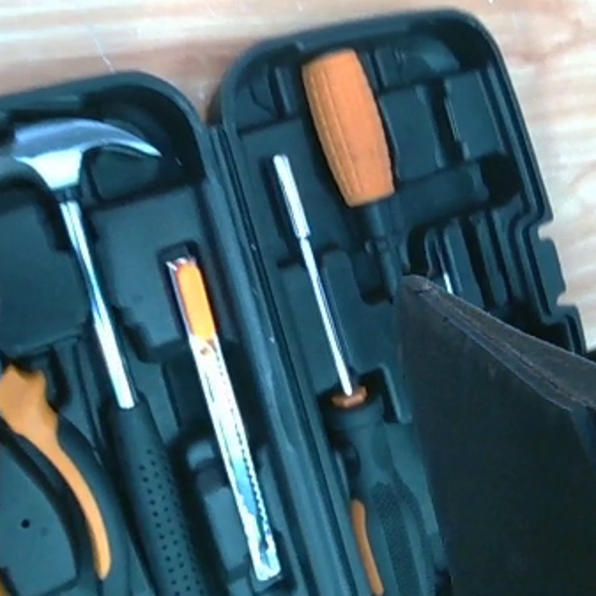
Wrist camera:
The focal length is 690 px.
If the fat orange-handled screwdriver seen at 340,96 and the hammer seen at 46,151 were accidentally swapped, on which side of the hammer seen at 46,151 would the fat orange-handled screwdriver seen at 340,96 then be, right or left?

left

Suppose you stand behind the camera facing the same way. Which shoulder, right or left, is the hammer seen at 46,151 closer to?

left

